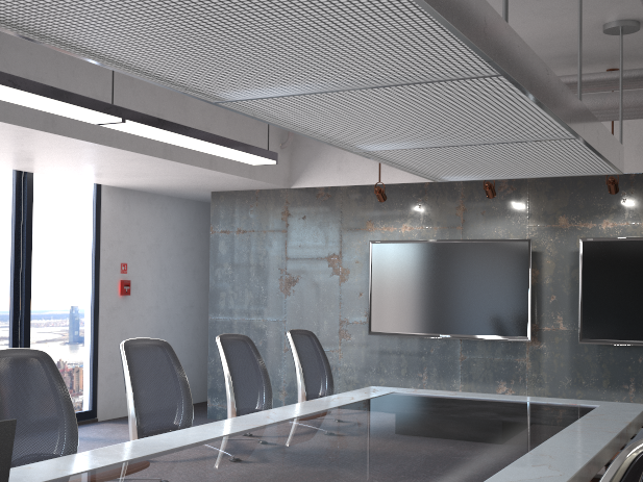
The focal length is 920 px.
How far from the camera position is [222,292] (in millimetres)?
10214

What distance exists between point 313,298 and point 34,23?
22.6 ft

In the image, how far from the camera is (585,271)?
27.7 feet

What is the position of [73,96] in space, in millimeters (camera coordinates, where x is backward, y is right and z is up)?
(-5167, -1396, 815)

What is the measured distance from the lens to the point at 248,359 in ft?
18.9

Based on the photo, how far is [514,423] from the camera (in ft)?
16.4

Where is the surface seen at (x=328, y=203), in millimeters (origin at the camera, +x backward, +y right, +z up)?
(-9719, 74, 392)

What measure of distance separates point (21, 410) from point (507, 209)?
595 centimetres

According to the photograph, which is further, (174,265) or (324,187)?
(174,265)

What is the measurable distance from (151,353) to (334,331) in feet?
15.4

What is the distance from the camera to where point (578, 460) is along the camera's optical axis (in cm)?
388

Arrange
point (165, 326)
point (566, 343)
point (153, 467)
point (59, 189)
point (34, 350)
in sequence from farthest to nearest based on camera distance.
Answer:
point (165, 326) > point (59, 189) > point (566, 343) > point (34, 350) > point (153, 467)

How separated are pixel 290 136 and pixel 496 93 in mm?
5737

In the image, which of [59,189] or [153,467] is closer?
[153,467]

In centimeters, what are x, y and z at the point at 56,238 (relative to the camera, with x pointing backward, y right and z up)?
(-933, -270, 2)

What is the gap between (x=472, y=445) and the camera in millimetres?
4249

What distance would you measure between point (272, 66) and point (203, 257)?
834 cm

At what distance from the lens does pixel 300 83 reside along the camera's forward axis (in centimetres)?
390

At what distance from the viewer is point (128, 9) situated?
9.45ft

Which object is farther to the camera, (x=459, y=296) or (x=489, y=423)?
(x=459, y=296)

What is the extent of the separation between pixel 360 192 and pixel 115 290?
2930 millimetres

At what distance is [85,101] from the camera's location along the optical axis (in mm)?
5263

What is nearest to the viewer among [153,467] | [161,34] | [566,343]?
[161,34]
